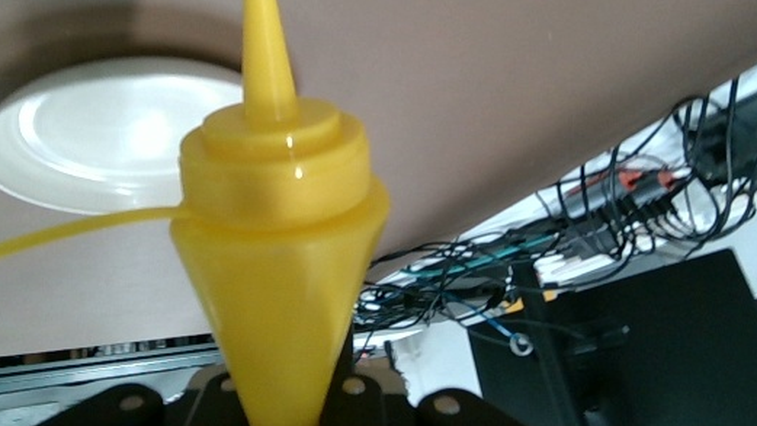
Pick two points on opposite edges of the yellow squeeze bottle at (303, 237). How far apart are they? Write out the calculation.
Real size ~ 3.7 cm
Endpoints: (182, 204), (370, 255)
Apparent size = sqrt((370 - 182)**2 + (255 - 204)**2) = 195 px
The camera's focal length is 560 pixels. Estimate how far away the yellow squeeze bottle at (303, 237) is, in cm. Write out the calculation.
Distance from the camera = focal length * real size / apparent size = 560 * 3.7 / 195 = 10.6 cm
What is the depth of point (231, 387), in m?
0.116
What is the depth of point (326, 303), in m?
0.103
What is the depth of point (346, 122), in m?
0.111
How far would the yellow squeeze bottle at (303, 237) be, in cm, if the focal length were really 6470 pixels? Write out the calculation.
Distance from the camera = focal length * real size / apparent size = 6470 * 3.7 / 195 = 122.8 cm
